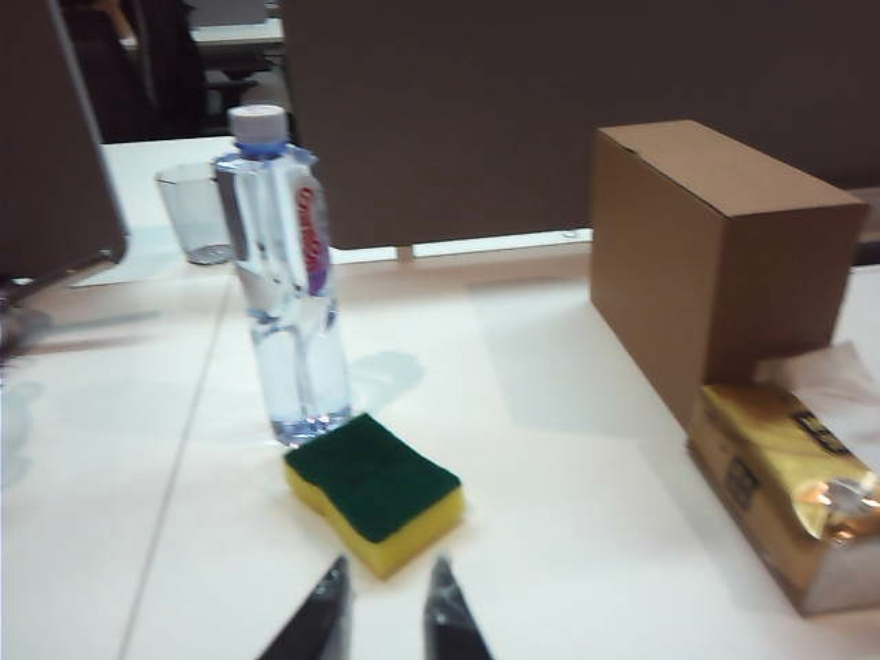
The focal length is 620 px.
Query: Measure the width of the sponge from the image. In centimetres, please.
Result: Best guess: 6.9 cm.
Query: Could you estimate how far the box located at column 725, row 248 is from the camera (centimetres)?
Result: Around 37.8 cm.
